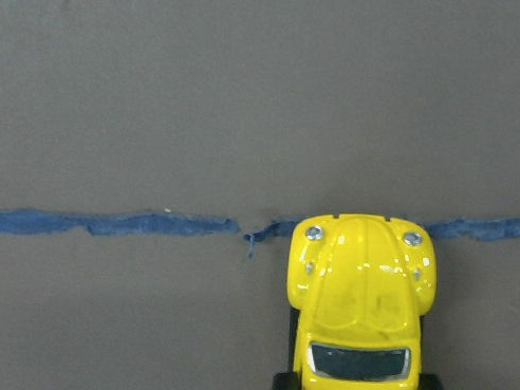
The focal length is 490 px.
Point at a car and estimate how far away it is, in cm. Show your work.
Location: (360, 268)
Edge pixels: (290, 301), (432, 301)
Size in pixels = 432 - 290 = 142 px
True size ≈ 4.4 cm
Depth = focal length · true size / size in pixels = 490 · 4.4 / 142 = 15.2 cm
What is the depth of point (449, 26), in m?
0.18
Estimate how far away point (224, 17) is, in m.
0.18
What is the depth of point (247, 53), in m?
0.18
